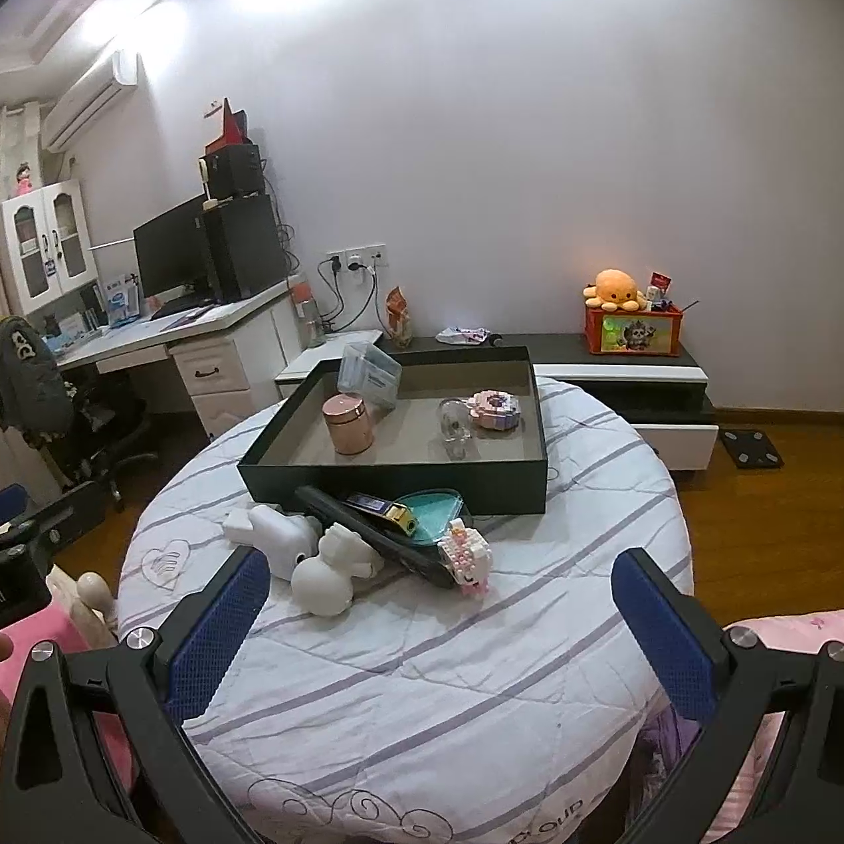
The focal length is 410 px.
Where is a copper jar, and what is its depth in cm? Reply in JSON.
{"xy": [349, 424], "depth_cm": 42.0}
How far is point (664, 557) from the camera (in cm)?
27.0
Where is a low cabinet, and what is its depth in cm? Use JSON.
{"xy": [619, 366], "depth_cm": 120.5}
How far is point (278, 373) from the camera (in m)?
1.42
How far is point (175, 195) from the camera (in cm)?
139.6
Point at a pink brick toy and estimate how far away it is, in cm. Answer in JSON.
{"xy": [469, 555], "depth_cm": 25.1}
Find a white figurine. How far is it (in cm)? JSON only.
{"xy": [333, 569], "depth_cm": 27.0}
